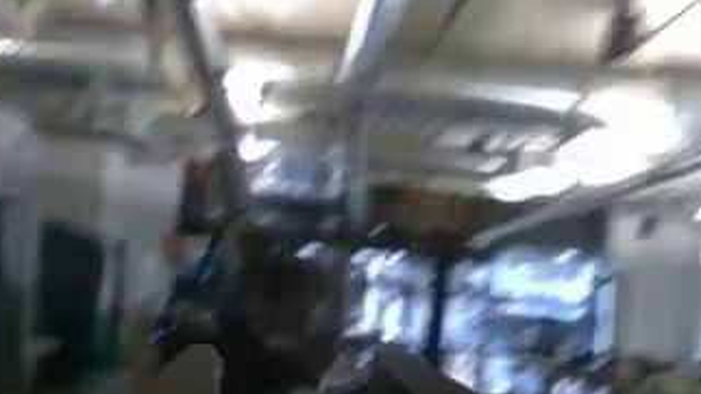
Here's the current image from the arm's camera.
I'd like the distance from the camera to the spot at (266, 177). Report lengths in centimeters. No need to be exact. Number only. 473
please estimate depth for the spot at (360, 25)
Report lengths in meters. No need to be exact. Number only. 3.99
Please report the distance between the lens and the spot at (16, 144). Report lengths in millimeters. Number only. 4336
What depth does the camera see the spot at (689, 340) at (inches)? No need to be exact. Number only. 193
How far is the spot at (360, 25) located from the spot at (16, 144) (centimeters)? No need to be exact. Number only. 230
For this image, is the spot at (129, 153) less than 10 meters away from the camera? yep
